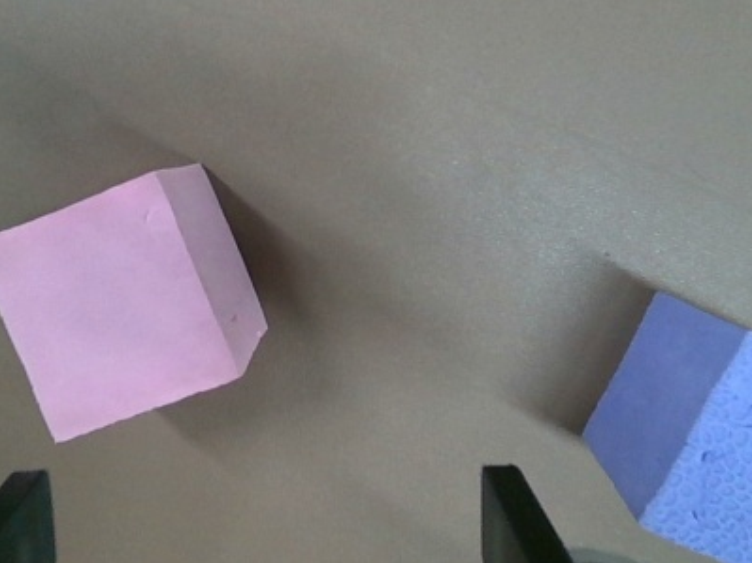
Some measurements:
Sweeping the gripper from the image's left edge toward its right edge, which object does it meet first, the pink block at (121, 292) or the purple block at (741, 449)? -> the pink block
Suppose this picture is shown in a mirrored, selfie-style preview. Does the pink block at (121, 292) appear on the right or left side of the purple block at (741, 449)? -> right
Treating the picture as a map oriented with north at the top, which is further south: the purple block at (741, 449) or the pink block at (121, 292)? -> the purple block
